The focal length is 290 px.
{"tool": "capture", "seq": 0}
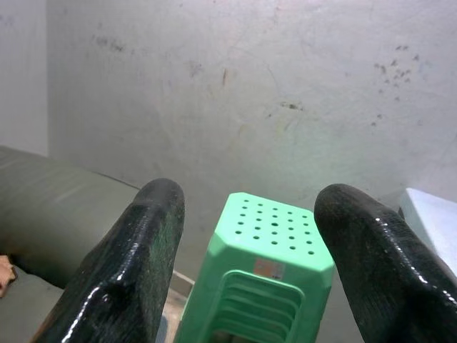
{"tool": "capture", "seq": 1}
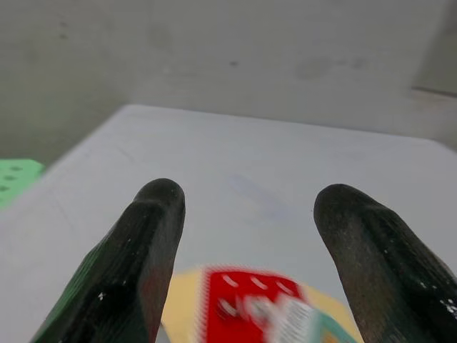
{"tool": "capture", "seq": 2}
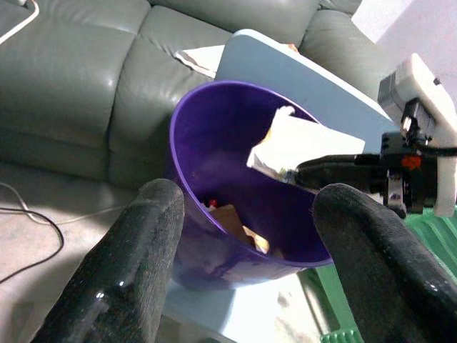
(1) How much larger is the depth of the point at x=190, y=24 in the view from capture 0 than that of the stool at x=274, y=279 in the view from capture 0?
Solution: 28.0 centimeters
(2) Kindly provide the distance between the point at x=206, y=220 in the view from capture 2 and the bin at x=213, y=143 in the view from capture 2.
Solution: 23.1 centimeters
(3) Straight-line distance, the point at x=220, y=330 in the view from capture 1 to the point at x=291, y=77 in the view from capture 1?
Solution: 77.0 centimeters
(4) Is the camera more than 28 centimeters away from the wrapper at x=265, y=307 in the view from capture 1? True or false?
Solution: False
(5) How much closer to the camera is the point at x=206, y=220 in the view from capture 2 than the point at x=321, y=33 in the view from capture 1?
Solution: 52.1 centimeters
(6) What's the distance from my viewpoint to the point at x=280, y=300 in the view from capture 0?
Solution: 60.9 centimeters
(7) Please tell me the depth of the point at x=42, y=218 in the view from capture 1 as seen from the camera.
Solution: 28.1 centimeters
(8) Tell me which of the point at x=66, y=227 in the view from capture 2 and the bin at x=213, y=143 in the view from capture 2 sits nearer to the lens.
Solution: The bin at x=213, y=143 in the view from capture 2
